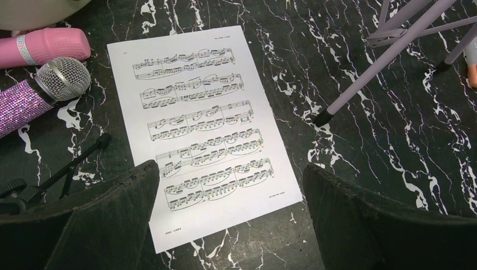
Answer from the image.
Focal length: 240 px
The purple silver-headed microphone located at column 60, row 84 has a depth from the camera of 281 mm.
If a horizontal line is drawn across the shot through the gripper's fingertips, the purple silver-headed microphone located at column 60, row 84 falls above it.
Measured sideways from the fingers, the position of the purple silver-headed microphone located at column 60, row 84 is 201 mm to the left.
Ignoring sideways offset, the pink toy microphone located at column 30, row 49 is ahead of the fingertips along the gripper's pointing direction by 184 mm.
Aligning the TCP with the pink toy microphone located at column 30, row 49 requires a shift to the left.
